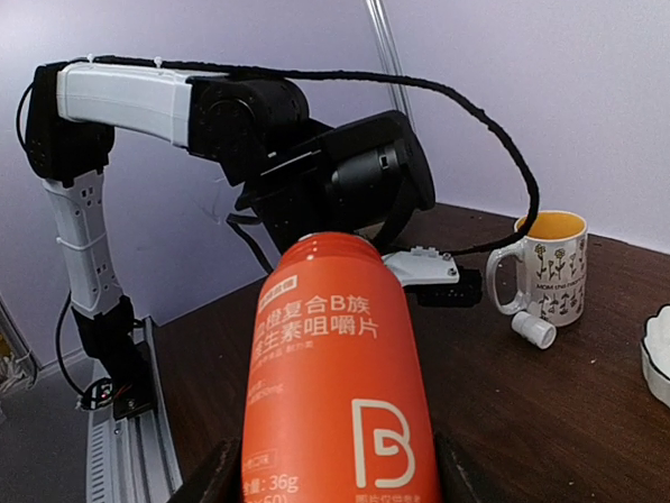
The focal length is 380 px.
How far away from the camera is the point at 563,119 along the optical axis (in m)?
0.553

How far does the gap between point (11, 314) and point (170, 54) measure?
2.003 ft

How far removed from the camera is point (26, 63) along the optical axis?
1.590ft

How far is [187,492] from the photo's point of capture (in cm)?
6.4

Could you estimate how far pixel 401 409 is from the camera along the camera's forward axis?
0.083 m

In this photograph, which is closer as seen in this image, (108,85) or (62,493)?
(108,85)

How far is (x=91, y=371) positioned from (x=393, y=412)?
69.3cm

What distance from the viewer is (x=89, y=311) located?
0.426 metres

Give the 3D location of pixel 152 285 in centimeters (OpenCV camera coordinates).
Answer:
(-37.5, 7.0, 72.0)

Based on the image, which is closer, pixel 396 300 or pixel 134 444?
pixel 396 300

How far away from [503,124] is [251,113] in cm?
61.1

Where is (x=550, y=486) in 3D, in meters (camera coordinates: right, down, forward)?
(0.173, 0.187, 0.231)

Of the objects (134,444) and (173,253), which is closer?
(134,444)

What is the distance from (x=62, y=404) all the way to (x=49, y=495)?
21.1 centimetres

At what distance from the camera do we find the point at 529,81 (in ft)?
1.906

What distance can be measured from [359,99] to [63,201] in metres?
0.697

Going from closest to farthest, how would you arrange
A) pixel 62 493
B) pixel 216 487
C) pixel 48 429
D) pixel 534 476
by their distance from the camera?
pixel 216 487 < pixel 534 476 < pixel 62 493 < pixel 48 429

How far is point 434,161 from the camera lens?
0.899 metres

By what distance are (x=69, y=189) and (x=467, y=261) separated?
0.578 m

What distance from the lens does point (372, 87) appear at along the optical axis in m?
0.866

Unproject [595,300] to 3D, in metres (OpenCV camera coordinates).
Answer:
(0.340, 0.063, 0.415)

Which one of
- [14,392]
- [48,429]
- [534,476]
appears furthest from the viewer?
[14,392]

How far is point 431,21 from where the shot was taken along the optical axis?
70.6 cm
